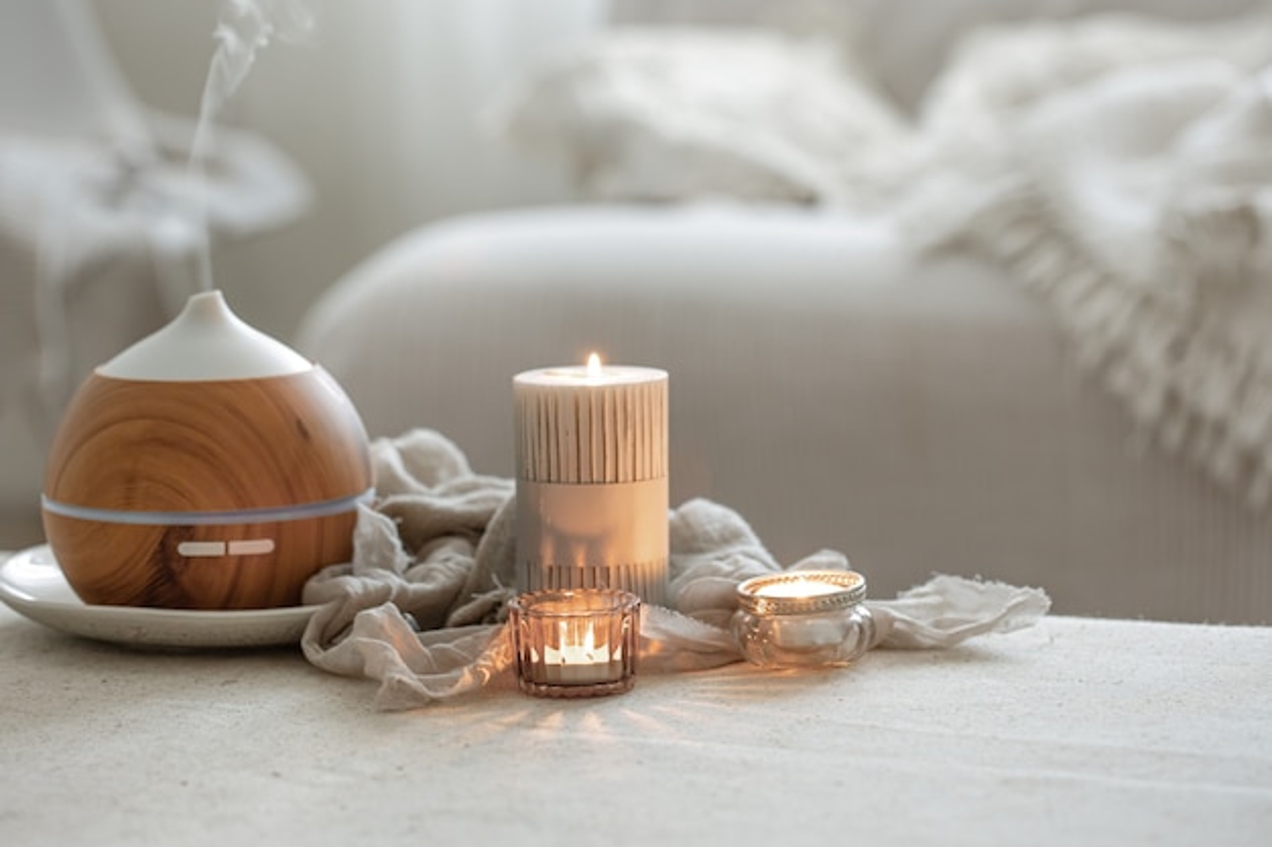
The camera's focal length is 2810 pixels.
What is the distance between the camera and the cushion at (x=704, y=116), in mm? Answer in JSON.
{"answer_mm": 2507}
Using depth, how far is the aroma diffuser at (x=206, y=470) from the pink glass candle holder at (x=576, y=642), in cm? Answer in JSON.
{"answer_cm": 19.8}
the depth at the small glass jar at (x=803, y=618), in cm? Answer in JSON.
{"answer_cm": 125.8}
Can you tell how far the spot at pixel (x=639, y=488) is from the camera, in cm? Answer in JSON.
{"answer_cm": 130.6}
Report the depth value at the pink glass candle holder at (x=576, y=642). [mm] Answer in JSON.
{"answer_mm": 1237}
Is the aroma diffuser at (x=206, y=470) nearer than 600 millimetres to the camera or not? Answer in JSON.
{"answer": false}
